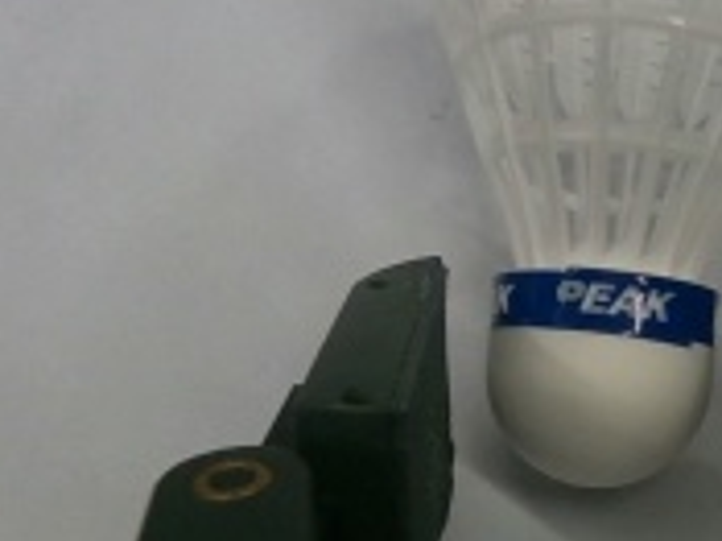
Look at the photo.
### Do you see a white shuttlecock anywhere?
Yes

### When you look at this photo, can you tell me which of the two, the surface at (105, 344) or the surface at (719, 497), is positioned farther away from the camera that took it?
surface at (105, 344)

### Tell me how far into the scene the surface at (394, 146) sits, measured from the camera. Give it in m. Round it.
0.13

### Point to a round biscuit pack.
Not in view

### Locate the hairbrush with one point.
Not in the image

